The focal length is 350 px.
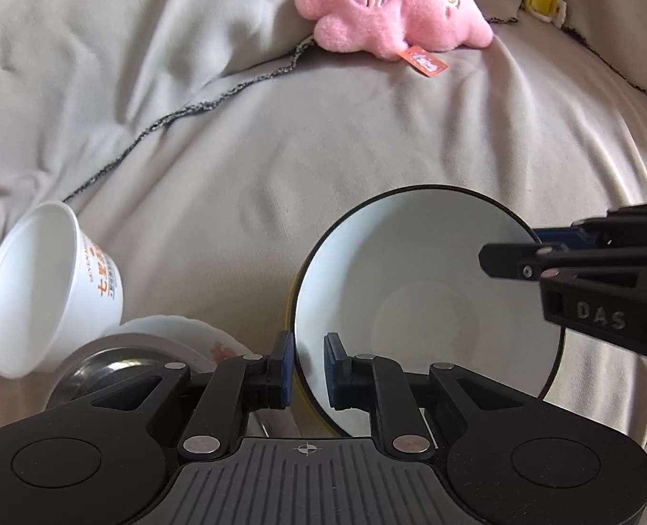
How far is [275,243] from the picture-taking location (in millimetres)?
278

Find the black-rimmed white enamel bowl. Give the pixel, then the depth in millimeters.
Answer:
(428, 303), 170 millimeters

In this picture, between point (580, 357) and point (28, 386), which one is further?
point (28, 386)

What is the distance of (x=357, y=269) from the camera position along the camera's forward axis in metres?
0.164

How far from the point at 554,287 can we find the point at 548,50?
494 millimetres

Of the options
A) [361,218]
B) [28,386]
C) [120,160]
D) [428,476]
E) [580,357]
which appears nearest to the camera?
[428,476]

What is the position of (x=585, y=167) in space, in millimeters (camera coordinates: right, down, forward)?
(272, -96, 285)

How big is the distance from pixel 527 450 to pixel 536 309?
0.344ft

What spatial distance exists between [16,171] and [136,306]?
10.41 inches

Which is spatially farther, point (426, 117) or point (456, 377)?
point (426, 117)

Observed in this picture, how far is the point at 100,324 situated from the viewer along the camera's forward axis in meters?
0.222

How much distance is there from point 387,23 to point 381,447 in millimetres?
403

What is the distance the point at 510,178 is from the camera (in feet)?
0.918

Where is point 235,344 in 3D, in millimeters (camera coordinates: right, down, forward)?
(-54, 51, 212)

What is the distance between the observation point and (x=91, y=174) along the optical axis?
33.2 cm

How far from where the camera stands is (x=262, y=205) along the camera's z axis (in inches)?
11.51

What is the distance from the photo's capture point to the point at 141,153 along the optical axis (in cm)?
33.4

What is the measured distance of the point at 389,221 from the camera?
0.535 feet
